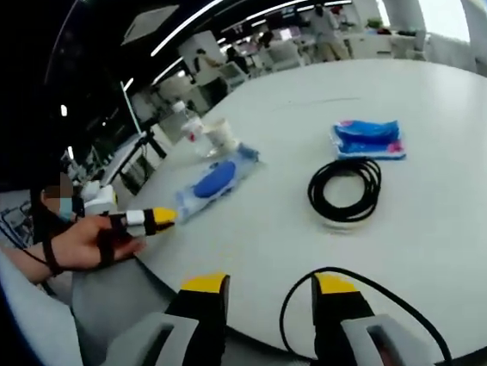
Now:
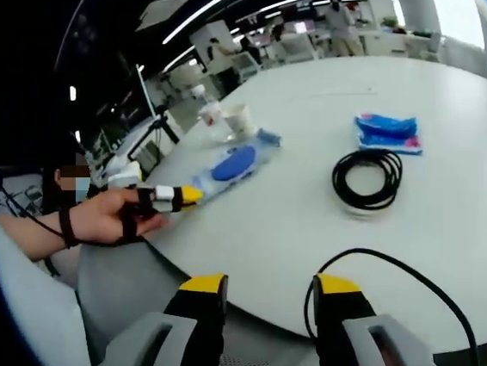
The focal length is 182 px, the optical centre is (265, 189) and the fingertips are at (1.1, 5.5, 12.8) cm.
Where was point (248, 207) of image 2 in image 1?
[227, 224]
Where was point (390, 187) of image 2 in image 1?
[369, 196]
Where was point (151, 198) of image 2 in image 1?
[123, 224]
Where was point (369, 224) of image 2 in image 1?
[348, 237]
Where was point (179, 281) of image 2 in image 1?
[167, 297]
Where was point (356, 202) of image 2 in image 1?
[334, 215]
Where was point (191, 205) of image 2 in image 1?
[168, 226]
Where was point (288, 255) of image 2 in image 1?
[266, 271]
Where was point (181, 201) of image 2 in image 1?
[154, 224]
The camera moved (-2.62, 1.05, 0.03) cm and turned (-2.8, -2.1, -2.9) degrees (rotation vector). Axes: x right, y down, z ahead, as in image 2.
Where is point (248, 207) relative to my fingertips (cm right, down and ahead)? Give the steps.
Match in image 1: (227, 224)
Lens distortion: too large to triangulate
Depth ~ 30.0 cm
Right of the camera = (x - centre x) * depth / focal length = (248 - 265) * 30.0 / 182 = -2.8 cm
Down from the camera = (y - centre y) * depth / focal length = (207 - 189) * 30.0 / 182 = 3.0 cm
Offset = (right, down, depth) - fingertips = (-2.8, 3.0, 30.0) - (1.1, 5.5, 12.8) = (-3.9, -2.5, 17.2) cm
Between the fingers? no
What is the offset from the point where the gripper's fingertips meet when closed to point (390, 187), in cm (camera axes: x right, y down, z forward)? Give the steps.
Match in image 1: (369, 196)
Lens distortion: too large to triangulate
Depth ~ 21.2 cm
Right of the camera ~ 17.4 cm
Down from the camera ~ -0.3 cm
Offset = (right, down, depth) - fingertips = (17.4, -0.3, 21.2) - (1.1, 5.5, 12.8) = (16.3, -5.8, 8.4) cm
Between the fingers? no
